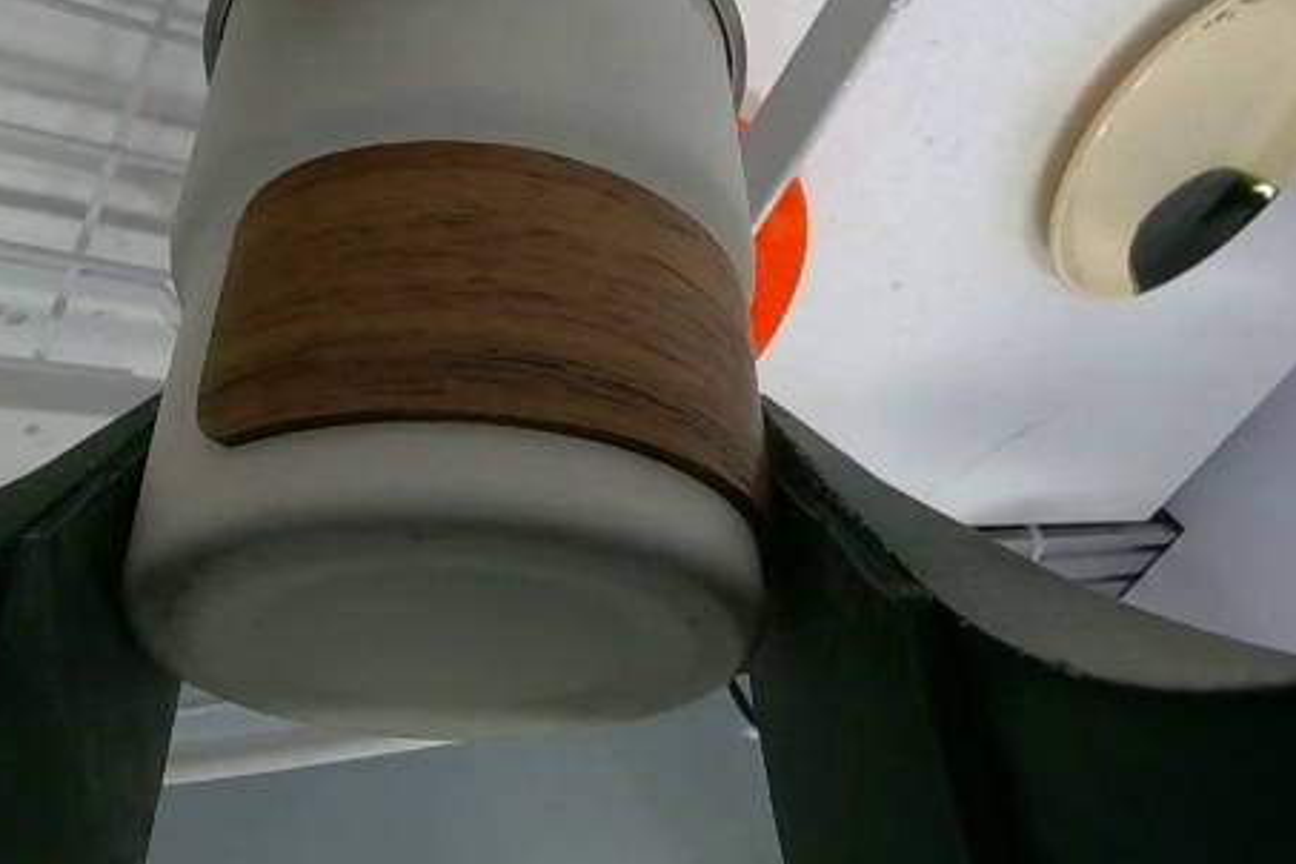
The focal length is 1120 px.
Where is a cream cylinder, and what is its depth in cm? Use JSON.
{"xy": [436, 513], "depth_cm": 8.9}
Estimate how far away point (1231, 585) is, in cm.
72.9
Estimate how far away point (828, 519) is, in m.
0.103
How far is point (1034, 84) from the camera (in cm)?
38.8
